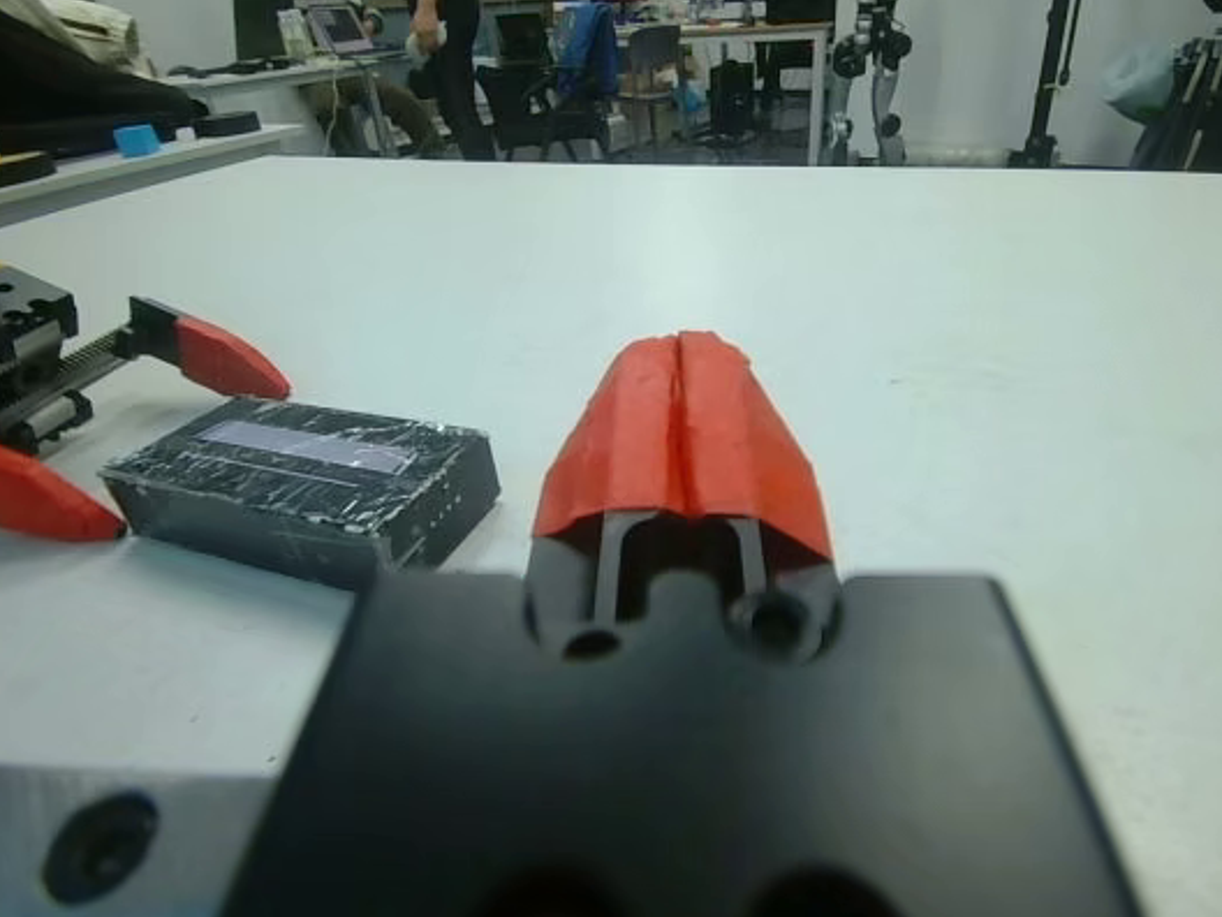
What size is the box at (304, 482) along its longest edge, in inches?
4.7
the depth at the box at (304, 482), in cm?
20.8
